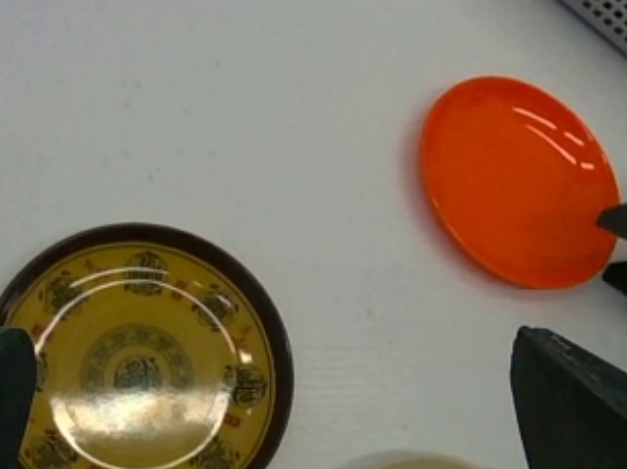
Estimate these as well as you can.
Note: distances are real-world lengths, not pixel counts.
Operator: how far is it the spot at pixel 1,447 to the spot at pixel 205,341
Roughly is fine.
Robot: Approx. 27 centimetres
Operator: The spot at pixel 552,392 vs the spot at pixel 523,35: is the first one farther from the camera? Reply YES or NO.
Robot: NO
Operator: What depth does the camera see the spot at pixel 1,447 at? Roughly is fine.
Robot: Approx. 13 centimetres
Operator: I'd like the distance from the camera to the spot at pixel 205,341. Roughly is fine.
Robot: Approx. 40 centimetres
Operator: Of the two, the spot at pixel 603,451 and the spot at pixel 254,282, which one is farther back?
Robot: The spot at pixel 254,282
